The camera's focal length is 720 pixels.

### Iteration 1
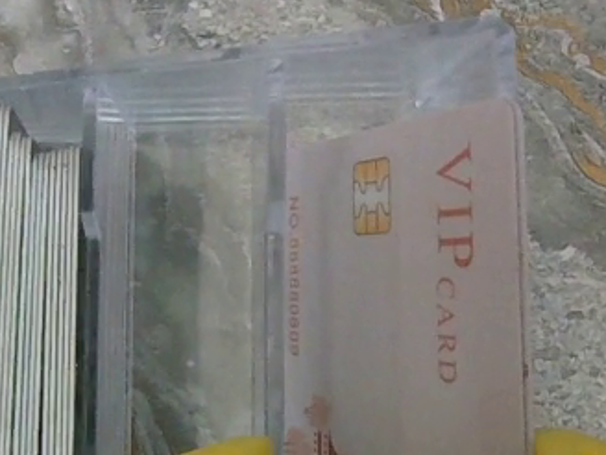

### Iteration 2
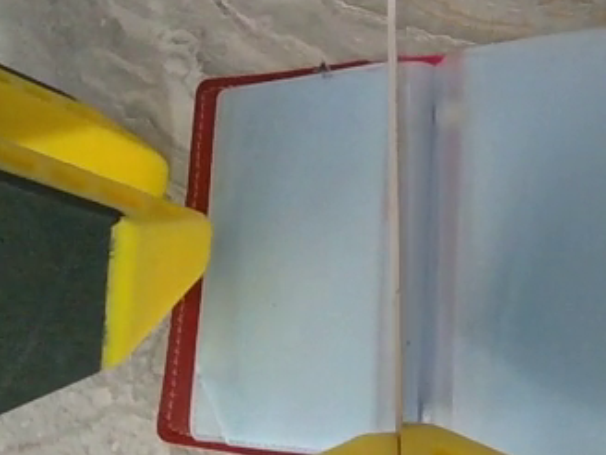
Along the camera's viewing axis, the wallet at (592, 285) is 14 cm out.
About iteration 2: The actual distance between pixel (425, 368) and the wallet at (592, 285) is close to 4 cm.
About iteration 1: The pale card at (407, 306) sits 10 cm from the camera.
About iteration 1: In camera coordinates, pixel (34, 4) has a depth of 18 cm.
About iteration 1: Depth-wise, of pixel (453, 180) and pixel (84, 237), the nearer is pixel (453, 180).
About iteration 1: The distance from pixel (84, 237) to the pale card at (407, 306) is 5 cm.
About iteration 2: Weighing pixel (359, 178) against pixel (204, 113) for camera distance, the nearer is pixel (359, 178).
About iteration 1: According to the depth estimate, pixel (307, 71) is 16 cm from the camera.
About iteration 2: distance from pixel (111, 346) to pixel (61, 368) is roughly 1 cm
